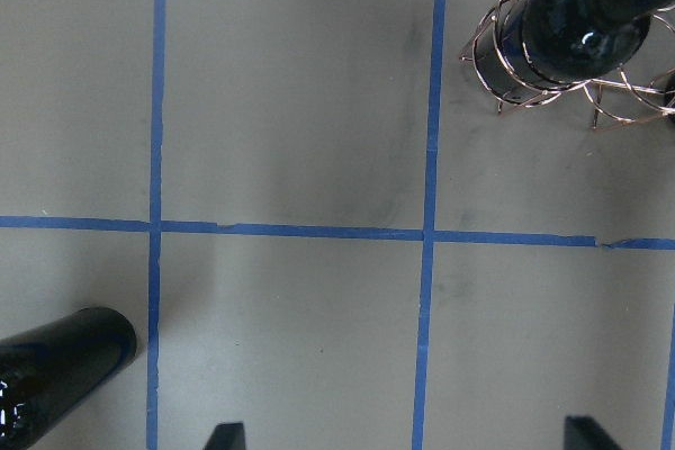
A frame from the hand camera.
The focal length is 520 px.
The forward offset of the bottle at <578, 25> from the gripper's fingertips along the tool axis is 14.2cm.
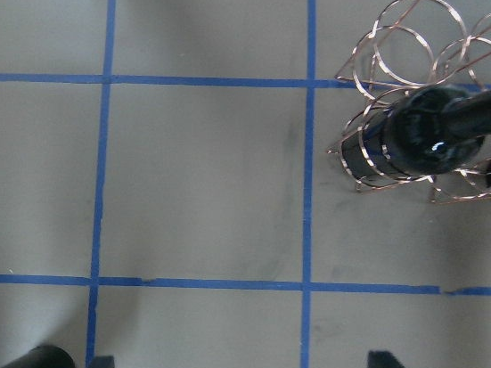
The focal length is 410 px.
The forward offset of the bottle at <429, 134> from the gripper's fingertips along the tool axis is 15.1cm.
